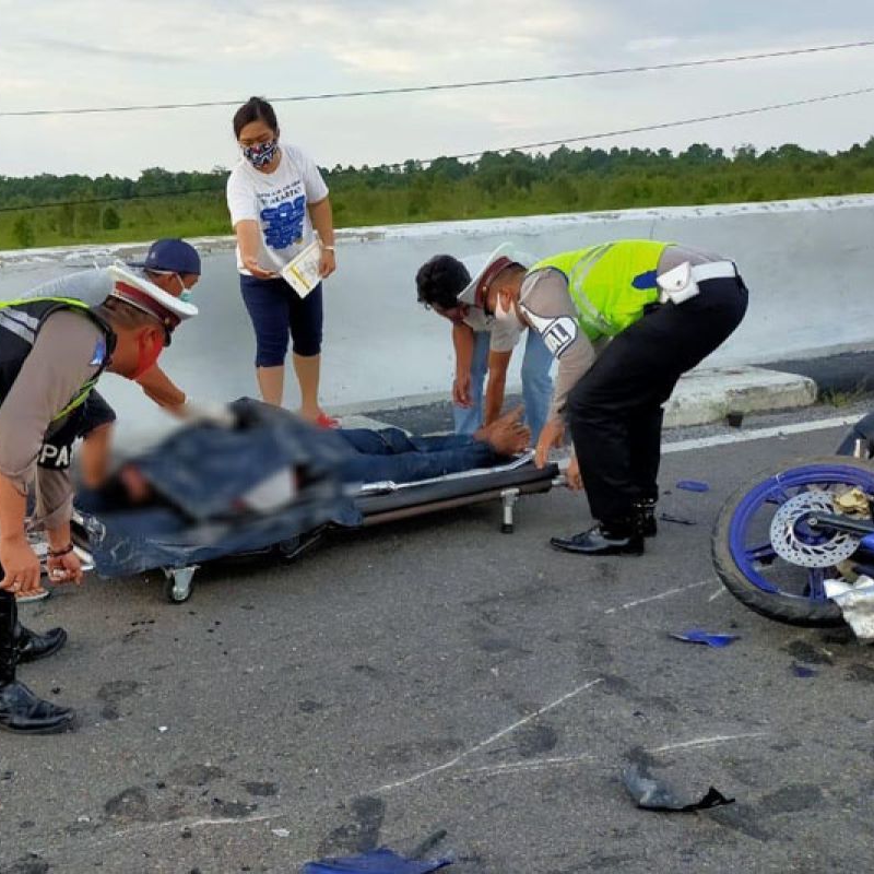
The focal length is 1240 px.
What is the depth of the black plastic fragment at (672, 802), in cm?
332.4
